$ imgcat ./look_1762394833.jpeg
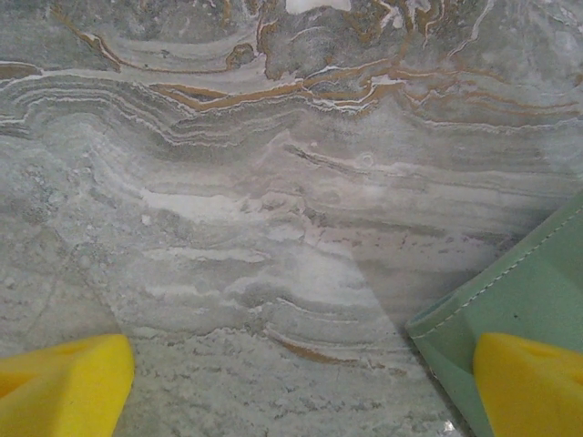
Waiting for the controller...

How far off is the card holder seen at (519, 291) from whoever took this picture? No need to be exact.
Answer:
around 97 mm
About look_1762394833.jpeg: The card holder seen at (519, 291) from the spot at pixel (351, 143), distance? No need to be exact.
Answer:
around 63 mm
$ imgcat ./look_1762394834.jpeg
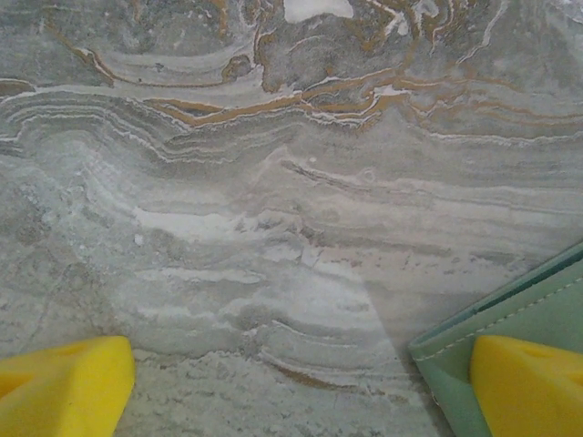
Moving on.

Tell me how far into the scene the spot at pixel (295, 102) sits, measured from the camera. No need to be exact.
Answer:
around 106 mm
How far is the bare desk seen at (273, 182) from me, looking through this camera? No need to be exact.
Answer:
around 103 mm
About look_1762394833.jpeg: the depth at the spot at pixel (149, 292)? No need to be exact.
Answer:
around 97 mm
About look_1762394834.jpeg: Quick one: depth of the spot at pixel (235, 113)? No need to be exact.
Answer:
around 104 mm
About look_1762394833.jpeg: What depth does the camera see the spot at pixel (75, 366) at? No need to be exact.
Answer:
around 72 mm
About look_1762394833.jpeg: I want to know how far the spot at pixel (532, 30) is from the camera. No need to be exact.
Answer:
around 125 mm
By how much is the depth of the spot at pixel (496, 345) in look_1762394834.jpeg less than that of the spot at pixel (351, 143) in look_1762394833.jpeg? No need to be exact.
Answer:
28 mm
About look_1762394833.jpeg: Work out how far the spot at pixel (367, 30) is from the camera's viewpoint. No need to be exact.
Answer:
around 116 mm
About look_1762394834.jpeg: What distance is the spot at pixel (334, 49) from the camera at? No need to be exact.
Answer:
around 109 mm
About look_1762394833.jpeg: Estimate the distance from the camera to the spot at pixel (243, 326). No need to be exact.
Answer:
around 99 mm
